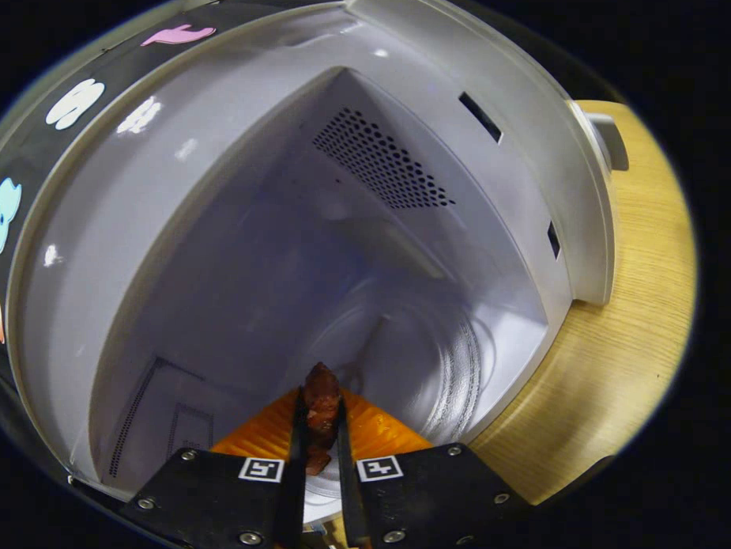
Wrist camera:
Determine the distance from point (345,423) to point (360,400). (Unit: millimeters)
Somewhere around 22mm.
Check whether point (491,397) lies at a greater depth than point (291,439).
yes
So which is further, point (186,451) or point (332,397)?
The more distant is point (332,397).
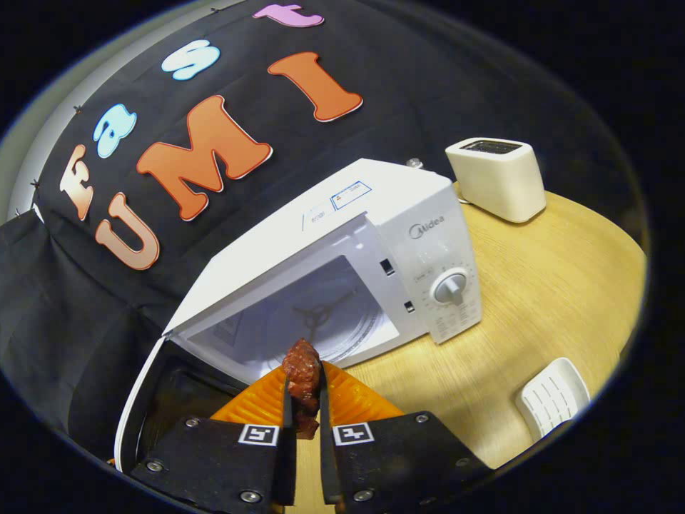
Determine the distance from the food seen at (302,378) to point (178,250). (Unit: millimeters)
Somewhere around 654mm.
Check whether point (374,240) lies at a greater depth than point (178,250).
no
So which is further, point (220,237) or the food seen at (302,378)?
The more distant is point (220,237).
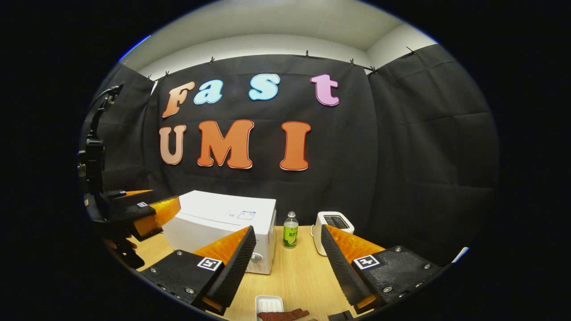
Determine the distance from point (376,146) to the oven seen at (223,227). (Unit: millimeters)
Somewhere around 900mm.
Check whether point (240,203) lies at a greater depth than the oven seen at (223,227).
yes
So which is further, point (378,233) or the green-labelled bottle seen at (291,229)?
The more distant is point (378,233).
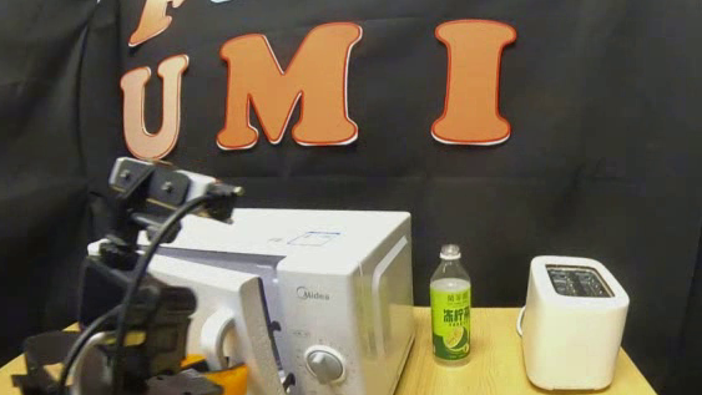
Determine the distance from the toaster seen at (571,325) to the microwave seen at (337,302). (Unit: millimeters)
Somewhere around 277mm.
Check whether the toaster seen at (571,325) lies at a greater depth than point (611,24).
no
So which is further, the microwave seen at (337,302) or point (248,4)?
The more distant is point (248,4).
